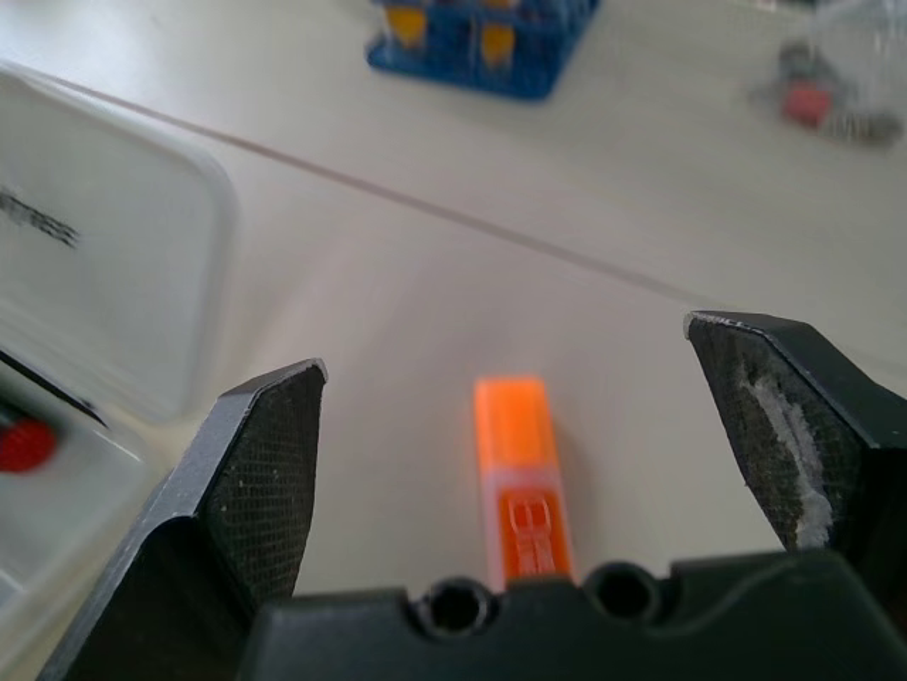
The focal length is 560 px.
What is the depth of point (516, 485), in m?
0.186
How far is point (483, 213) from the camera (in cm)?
30.3
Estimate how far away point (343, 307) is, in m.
0.245
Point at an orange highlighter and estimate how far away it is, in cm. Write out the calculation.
Pixel: (519, 474)
Opposite edges: (481, 484), (560, 474)
Span in the image = sqrt((560 - 481)^2 + (484 - 474)^2) = 80 px
Physical span ≈ 2.8 cm
Distance = focal length * physical span / span in the image = 560 * 2.8 / 80 = 19.6 cm
